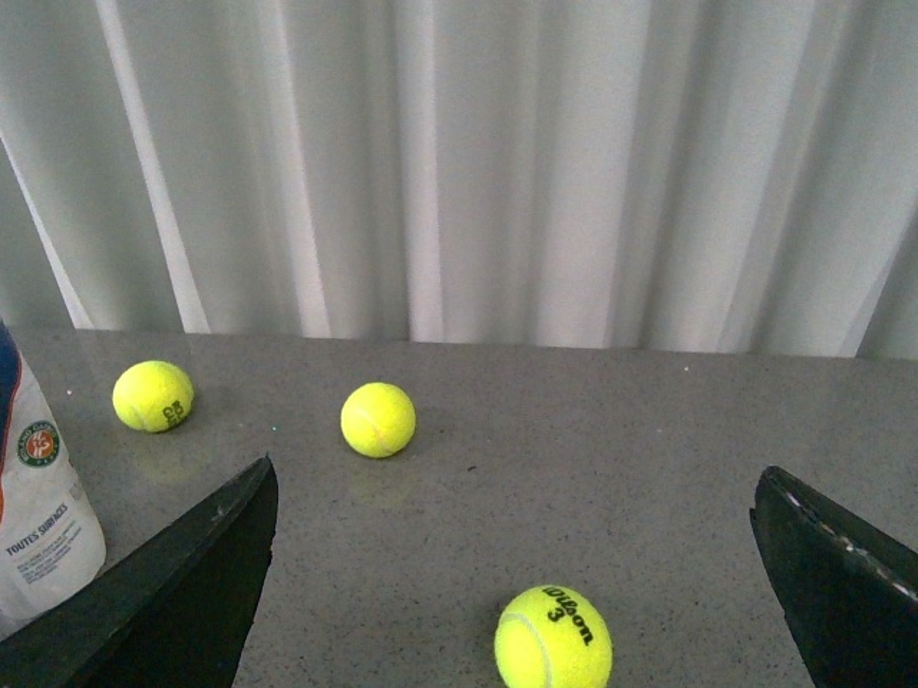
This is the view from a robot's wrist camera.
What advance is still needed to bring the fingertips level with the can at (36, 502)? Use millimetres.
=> Roughly 179 mm.
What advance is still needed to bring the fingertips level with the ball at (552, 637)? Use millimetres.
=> Roughly 112 mm.
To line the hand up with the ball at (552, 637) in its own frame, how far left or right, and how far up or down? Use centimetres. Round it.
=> The sideways and vertical offset from the gripper's axis to the ball at (552, 637) is 4 cm to the right and 22 cm down.
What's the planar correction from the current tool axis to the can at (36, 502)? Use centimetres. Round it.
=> In the tool frame, pointing the fingers straight at the can at (36, 502) calls for a shift of 27 cm to the left and 19 cm down.
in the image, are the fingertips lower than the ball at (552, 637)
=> No.
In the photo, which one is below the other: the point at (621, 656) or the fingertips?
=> The point at (621, 656) appears below the fingertips in the photo.
